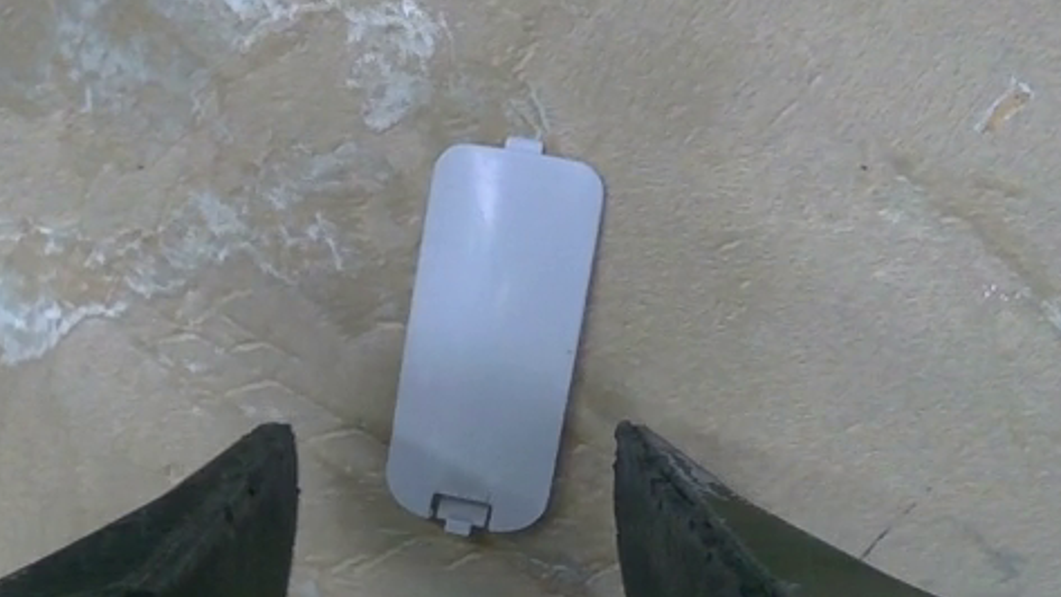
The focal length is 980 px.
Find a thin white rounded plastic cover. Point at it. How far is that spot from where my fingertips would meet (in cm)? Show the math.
Where the fingertips would meet: pixel (454, 450), depth ≈ 14.8 cm
Thin white rounded plastic cover: pixel (496, 319), depth ≈ 15.8 cm
Forward = object depth - fingertip depth = 15.8 - 14.8 = 1.0 cm
Right of the fingertips ≈ 0.7 cm
Down from the fingertips ≈ -1.9 cm
Total distance = √(forward² + right² + down²) = √(1.0² + 0.7² + (-1.9)²) = 2.3 cm
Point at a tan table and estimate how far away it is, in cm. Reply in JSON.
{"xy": [958, 63], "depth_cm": 14.7}
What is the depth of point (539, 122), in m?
0.16
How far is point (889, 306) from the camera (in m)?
0.15
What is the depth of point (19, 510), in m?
0.18
